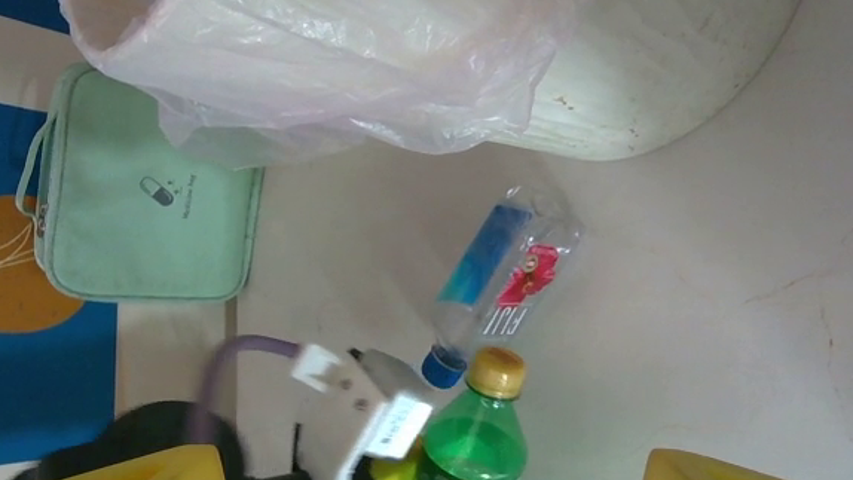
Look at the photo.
Describe the green bottle's position with the gripper's fingertips as the reference point: three values x, y, z in centimetres, camera axes x right, y up, z backward.
Answer: [2.5, -7.3, -22.6]
Find x, y, z, in centimetres, such that the blue label is at the fingertip point plus (x, y, z) along the camera axes x right, y up, z backward.
Answer: [4.2, 4.6, -30.0]
